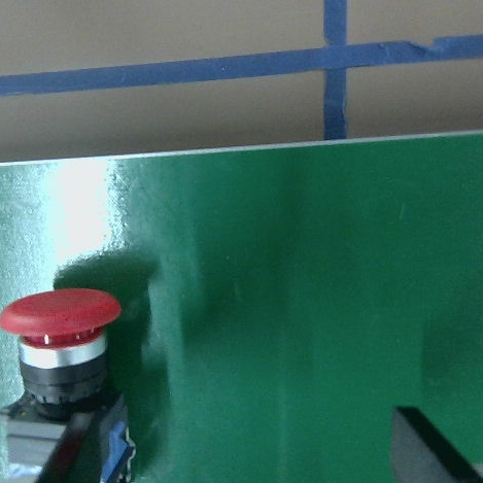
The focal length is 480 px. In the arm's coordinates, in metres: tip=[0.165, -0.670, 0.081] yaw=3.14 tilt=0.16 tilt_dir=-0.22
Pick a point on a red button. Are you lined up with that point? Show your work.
Red button: at (68, 311)
Where the gripper would land: (245, 403)
Error right in the image ≈ -0.054 m
Error up in the image ≈ 0.039 m
Image right, in the arm's axes = (cos(yaw), sin(yaw)) = (cos(3.14), sin(3.14)) = (-1.000, 0.002)
Image up, in the arm's axes = (-sin(yaw), cos(yaw)) = (-0.002, -1.000)
Move = error right × image right + error up × image up = -0.054 × (-1.000, 0.002) + 0.039 × (-0.002, -1.000) = (0.054, -0.039) m
New position = tip + move = (0.165, -0.670) + (0.054, -0.039) = (0.219, -0.709) m
Length of the move = √(0.054² + (-0.039)²) = 0.067 m
Lined up (within 0.02 m)? 0.067 ≥ 0.02, so no
